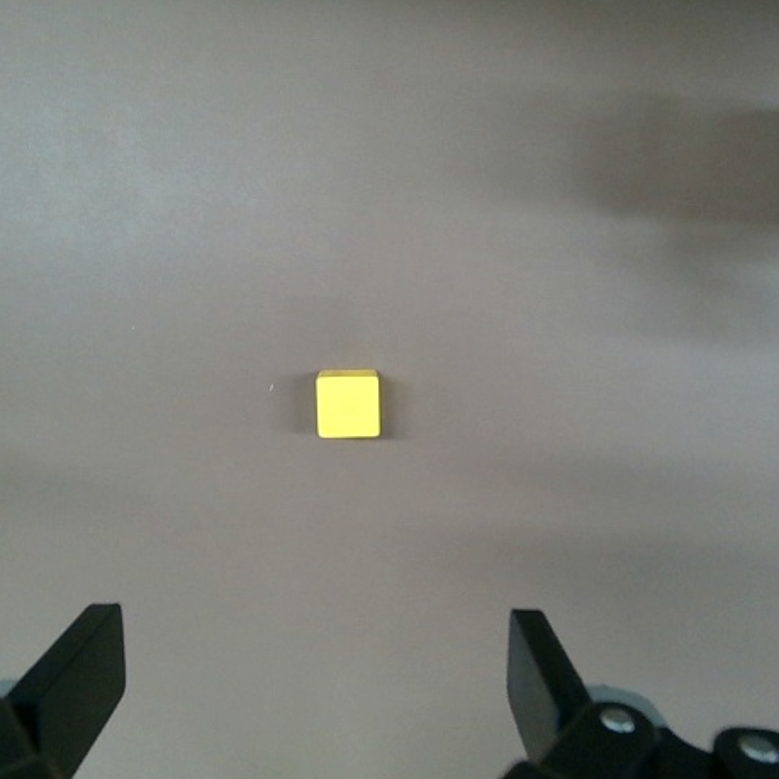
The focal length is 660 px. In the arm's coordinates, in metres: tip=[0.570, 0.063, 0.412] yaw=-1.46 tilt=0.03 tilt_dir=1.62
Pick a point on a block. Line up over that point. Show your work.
Block: at (347, 406)
Going straight down, the gripper lands at: (361, 408)
Error right in the picture ≈ -0.012 m
Error up in the picture ≈ 0.001 m
Picture right, in the arm's axes = (cos(yaw), sin(yaw)) = (cos(-1.46), sin(-1.46)) = (0.111, -0.994)
Picture up, in the arm's axes = (-sin(yaw), cos(yaw)) = (0.994, 0.111)
Move = error right * picture right + error up * picture up = -0.012 * (0.111, -0.994) + 0.001 * (0.994, 0.111) = (0.000, 0.012) m
Target = tip + move = (0.570, 0.063) + (0.000, 0.012) = (0.570, 0.075) m
Length of the move = sqrt(0.000^2 + 0.012^2) = 0.012 m
Lined up to begin with (within 0.02 m)? 0.012 < 0.02, so yes
